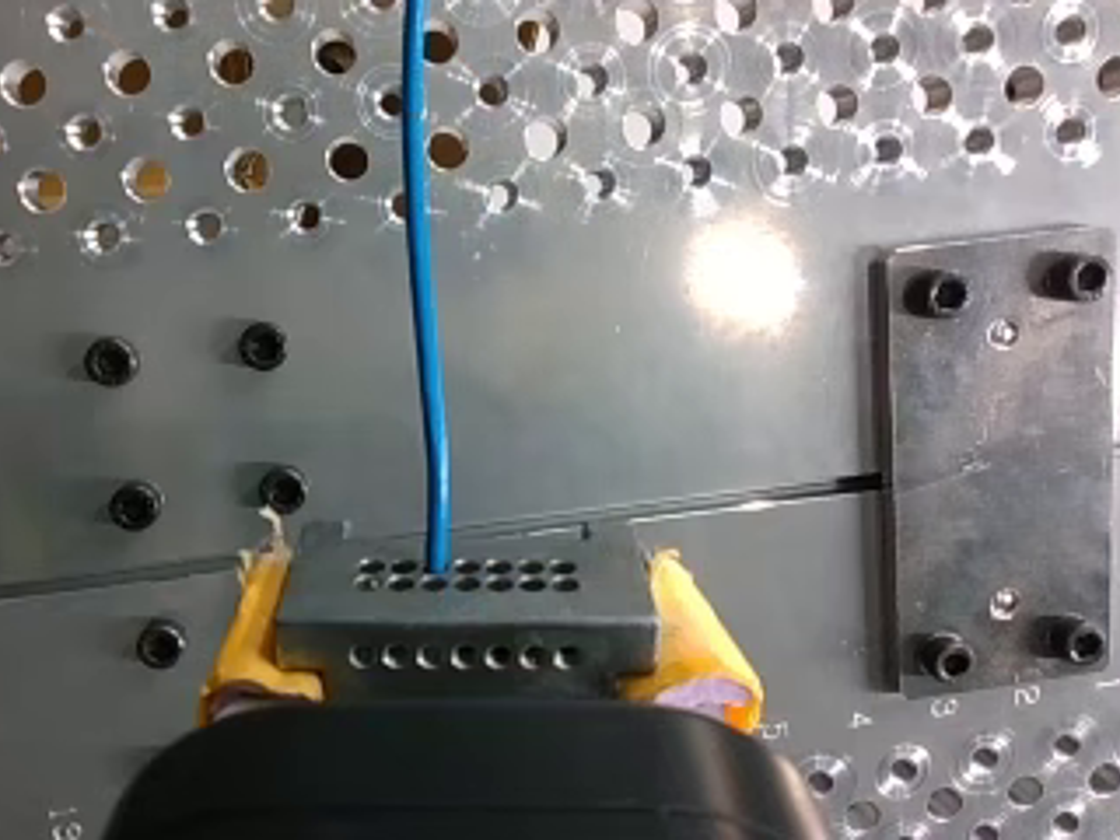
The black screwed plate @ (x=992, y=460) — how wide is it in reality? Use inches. 2.0 in.
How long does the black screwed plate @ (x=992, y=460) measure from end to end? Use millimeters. 99 mm.
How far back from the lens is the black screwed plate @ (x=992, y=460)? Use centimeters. 22.8 cm.
